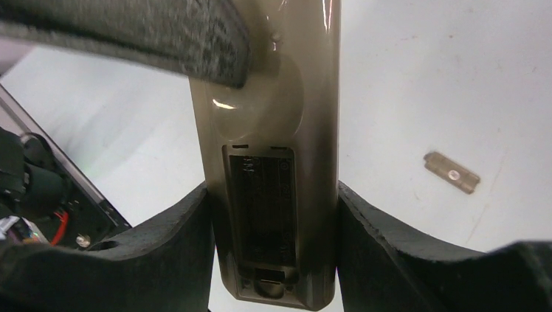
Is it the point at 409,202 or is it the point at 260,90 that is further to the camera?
the point at 409,202

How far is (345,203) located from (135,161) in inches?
14.88

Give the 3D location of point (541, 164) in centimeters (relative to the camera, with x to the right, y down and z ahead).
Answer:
(29.5, 0.9, 35.0)

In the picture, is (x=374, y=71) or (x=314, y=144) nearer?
(x=314, y=144)

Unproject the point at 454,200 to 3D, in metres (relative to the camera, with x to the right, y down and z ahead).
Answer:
(0.197, 0.050, 0.350)

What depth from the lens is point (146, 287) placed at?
6.5 cm

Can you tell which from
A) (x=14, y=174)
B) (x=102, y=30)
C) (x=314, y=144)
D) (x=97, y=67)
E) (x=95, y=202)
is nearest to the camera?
(x=102, y=30)

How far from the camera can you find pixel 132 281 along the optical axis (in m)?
0.06

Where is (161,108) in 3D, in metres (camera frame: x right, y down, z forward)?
(-0.162, -0.068, 0.447)

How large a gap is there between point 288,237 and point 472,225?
31.1 centimetres

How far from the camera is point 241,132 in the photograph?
0.10 metres

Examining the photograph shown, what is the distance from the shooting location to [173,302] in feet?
0.27

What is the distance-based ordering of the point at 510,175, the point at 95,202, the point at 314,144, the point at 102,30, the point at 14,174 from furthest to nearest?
the point at 95,202 > the point at 510,175 > the point at 14,174 > the point at 314,144 > the point at 102,30

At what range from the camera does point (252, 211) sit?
11.1cm

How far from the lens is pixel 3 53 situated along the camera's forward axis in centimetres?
53.3

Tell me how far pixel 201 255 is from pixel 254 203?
0.03m

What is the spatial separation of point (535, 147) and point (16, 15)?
0.46 meters

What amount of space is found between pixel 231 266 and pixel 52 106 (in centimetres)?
49.4

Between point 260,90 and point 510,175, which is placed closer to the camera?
point 260,90

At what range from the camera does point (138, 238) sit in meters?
0.08

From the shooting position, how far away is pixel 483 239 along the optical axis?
1.095ft

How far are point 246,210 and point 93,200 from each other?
14.92 inches

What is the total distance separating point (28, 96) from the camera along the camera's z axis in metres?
0.49
